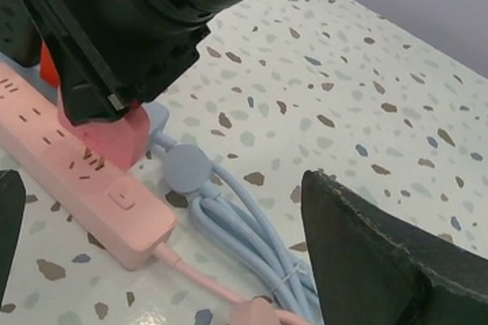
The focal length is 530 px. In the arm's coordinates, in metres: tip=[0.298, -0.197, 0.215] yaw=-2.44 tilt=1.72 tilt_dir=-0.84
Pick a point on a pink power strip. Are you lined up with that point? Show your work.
Pink power strip: pixel (107, 200)
Going straight down, the gripper lands: below the picture
Gap right in the picture ≈ -0.002 m
Gap up in the picture ≈ 0.134 m
Picture right, in the arm's axes = (cos(yaw), sin(yaw)) = (cos(-2.44), sin(-2.44)) = (-0.764, -0.645)
Picture up, in the arm's axes = (-sin(yaw), cos(yaw)) = (0.645, -0.764)
Move = gap right × picture right + gap up × picture up = -0.002 × (-0.764, -0.645) + 0.134 × (0.645, -0.764) = (0.088, -0.101) m
Goal = tip + move = (0.298, -0.197) + (0.088, -0.101) = (0.386, -0.298) m
Distance to move = √(0.088² + (-0.101)²) = 0.134 m
Lined up (within 0.02 m)? 0.134 ≥ 0.02, so no
